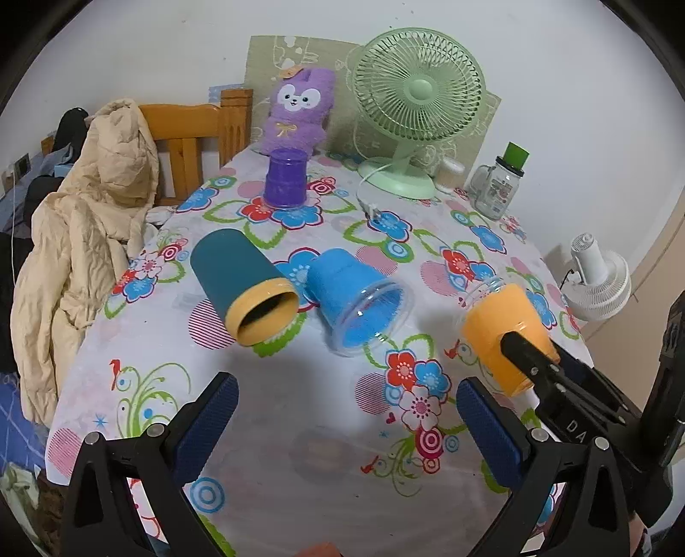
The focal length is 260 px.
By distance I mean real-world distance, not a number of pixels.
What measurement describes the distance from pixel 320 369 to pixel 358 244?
0.182 m

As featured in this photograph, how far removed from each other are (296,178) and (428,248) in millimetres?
211

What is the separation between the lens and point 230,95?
40.6 centimetres

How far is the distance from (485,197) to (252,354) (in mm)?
555

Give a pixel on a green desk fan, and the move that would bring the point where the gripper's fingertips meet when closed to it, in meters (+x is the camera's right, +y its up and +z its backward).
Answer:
[418,103], offset (0.110, 0.329, -0.175)

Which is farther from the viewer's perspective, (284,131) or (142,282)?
(284,131)

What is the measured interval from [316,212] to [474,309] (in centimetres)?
26.6

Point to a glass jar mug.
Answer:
(497, 189)

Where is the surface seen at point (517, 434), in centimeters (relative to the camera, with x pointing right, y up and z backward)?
(5.6, -4.4, -6.3)

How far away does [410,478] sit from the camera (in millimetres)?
166

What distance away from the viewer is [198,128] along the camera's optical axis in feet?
1.517

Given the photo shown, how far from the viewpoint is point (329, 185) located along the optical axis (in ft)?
1.440

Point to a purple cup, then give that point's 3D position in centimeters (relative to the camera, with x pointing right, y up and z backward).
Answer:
[286,178], at (-7.9, 16.3, -32.3)

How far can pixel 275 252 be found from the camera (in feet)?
0.975

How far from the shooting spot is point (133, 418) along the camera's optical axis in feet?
0.471

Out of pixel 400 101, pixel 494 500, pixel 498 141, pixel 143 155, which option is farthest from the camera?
pixel 498 141

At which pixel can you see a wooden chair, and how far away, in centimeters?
(183,123), 44.6 centimeters

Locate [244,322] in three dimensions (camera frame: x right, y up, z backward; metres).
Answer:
(-0.090, -0.022, -0.224)

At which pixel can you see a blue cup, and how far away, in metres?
(355, 300), 0.191 metres

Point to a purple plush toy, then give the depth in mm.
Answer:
(296,112), 416 mm

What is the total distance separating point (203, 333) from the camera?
0.211 m

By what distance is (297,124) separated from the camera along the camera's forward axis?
16.98 inches

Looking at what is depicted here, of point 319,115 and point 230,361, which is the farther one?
point 319,115
